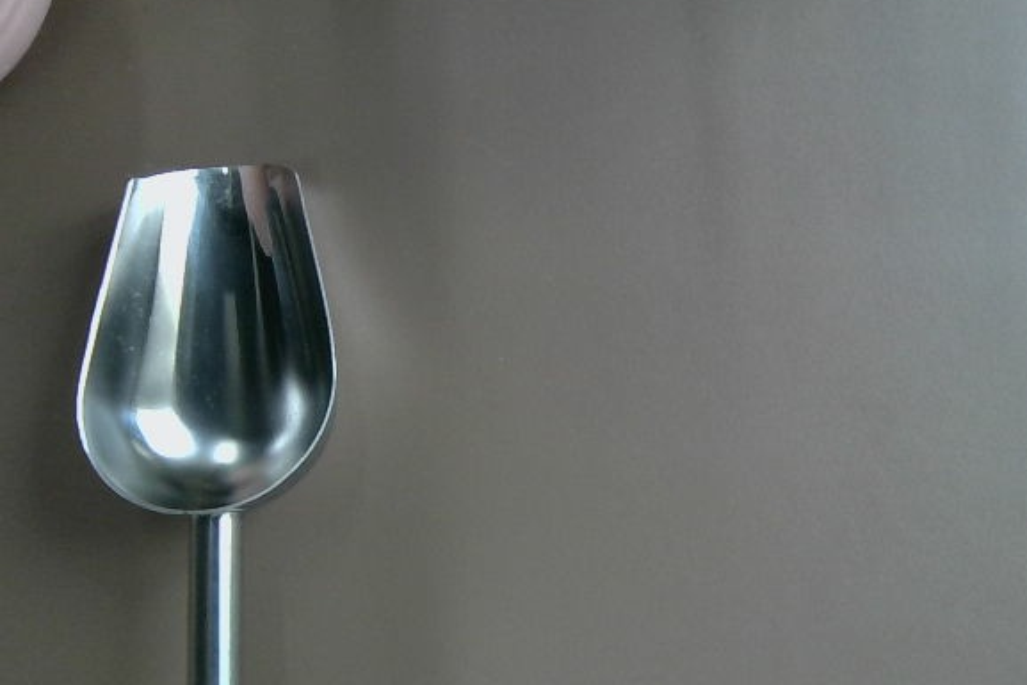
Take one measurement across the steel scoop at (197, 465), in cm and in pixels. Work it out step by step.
Physical size ≈ 7.3 cm
Opposite edges: (82, 442), (283, 483)
Size in pixels = √((283 - 82)² + (483 - 442)²) = 205 px
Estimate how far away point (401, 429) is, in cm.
34.6
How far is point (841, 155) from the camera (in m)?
0.352
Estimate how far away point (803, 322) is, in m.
0.349
